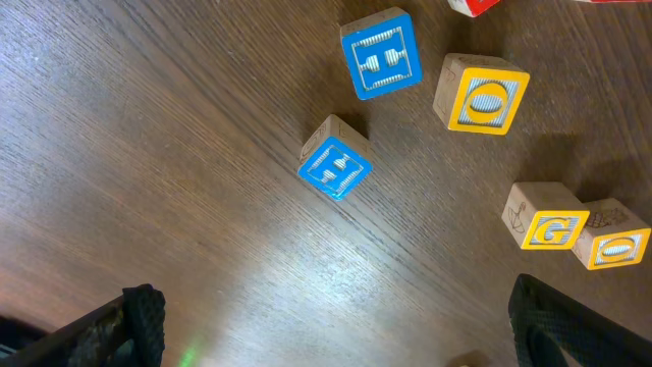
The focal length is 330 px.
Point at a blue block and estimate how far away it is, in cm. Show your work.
Location: (336, 168)
Opposite edges: (315, 153), (356, 186)
Span in pixels = √((356 - 315)² + (186 - 153)²) = 53 px
Actual span ≈ 2.9 cm
Depth = focal length · actual span / span in pixels = 330 · 2.9 / 53 = 18.1 cm
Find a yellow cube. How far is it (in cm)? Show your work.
Location: (612, 243)
Opposite edges: (604, 267), (621, 204)
Span in pixels = √((621 - 604)² + (267 - 204)²) = 65 px
Actual span ≈ 4.1 cm
Depth = focal length · actual span / span in pixels = 330 · 4.1 / 65 = 20.8 cm
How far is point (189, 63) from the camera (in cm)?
17.8
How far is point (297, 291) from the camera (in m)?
0.278
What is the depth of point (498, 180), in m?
0.211
